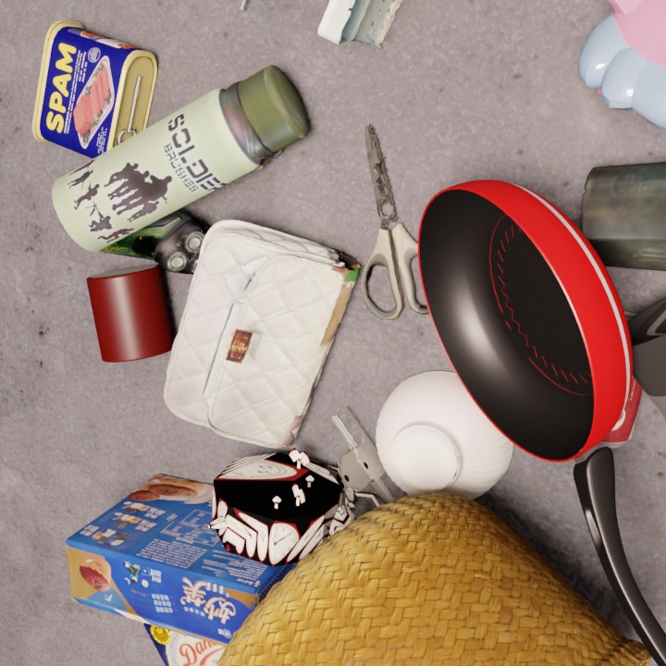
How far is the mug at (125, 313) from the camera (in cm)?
84.6
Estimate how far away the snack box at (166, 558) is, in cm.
80.7
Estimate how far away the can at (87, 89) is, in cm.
80.4
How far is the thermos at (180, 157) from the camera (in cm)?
74.8
